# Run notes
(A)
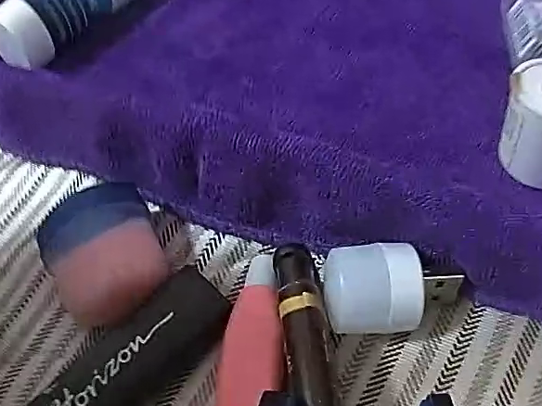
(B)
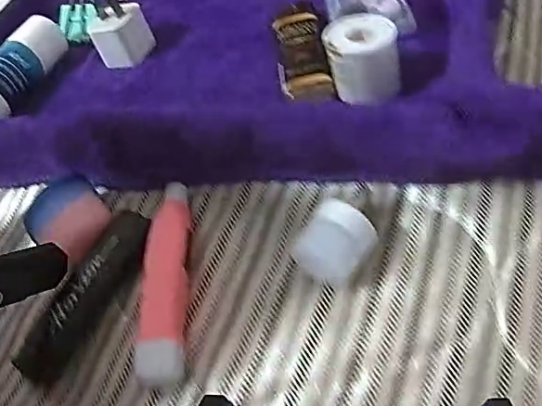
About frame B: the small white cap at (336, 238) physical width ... 1.0 in
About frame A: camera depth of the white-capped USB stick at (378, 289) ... 5.5 in
